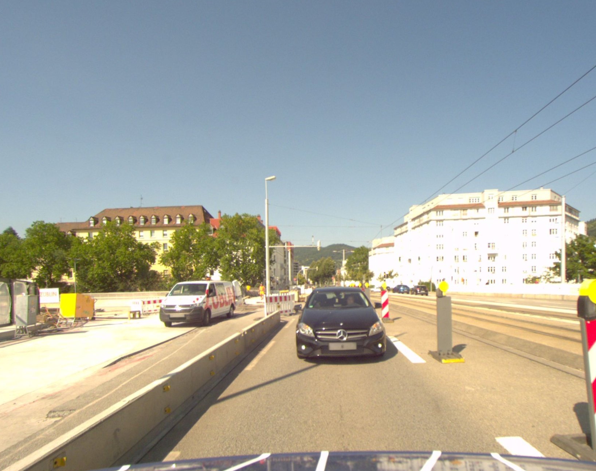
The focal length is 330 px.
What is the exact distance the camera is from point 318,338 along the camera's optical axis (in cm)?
578

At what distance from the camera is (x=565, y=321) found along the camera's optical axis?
406 inches

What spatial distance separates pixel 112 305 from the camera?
3996 cm

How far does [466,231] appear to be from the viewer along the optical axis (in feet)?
252

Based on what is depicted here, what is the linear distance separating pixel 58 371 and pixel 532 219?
88.8 metres

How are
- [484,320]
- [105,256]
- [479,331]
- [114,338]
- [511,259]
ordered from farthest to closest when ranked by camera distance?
[511,259]
[105,256]
[114,338]
[484,320]
[479,331]

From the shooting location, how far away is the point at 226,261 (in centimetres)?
6223

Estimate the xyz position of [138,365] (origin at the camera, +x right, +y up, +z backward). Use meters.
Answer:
(-3.67, -3.04, -7.70)

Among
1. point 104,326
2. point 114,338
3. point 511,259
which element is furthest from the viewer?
point 511,259

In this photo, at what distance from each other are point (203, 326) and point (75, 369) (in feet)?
21.5

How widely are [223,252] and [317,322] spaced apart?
2299 inches

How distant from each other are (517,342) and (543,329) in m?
2.77

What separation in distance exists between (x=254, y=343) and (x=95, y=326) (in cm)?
1231

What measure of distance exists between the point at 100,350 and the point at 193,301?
454 centimetres

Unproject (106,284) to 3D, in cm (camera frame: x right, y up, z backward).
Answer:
(-3651, -989, -6692)

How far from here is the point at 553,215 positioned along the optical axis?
7212cm

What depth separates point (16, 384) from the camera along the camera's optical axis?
20.9 feet

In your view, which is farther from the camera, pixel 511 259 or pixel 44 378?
pixel 511 259

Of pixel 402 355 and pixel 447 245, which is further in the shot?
pixel 447 245

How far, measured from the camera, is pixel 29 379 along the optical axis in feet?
22.0

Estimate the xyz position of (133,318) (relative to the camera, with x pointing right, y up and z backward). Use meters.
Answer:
(-9.94, -5.17, -20.72)

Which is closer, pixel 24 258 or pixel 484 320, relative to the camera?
pixel 484 320

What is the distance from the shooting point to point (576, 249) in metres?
54.7
